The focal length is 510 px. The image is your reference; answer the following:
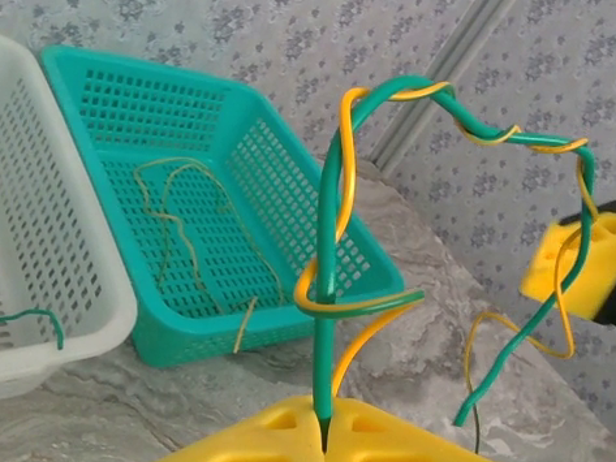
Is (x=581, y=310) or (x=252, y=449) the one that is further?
(x=581, y=310)

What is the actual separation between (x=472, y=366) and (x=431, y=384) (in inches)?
3.60

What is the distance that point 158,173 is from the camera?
0.597m

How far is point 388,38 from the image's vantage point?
777mm

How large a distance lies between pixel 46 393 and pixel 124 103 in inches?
12.92

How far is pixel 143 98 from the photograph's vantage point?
575mm

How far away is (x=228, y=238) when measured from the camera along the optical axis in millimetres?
575

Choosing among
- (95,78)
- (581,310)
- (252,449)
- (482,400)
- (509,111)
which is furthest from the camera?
(509,111)

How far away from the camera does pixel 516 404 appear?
616mm

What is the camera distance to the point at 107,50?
552mm

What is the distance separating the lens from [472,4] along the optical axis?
820 millimetres

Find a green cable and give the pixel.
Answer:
(327, 320)

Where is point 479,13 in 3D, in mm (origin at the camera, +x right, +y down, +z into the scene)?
(278, -352, 822)

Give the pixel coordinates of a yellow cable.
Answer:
[348, 164]

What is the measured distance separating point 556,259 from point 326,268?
0.176 m

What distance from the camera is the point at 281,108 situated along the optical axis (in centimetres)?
76.3

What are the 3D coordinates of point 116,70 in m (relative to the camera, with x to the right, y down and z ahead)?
(-0.200, -0.168, 0.538)

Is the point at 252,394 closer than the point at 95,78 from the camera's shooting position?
Yes

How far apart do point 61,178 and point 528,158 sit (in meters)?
0.685
